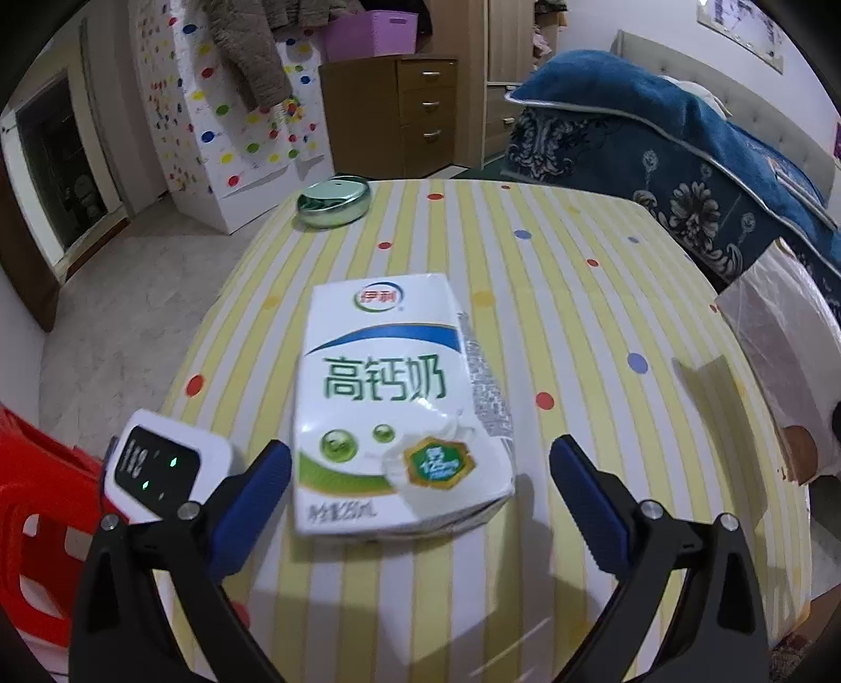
A grasp on the milk carton requires a jaw opening of about 76 mm.
The milk carton appears at a camera distance of 104 mm.
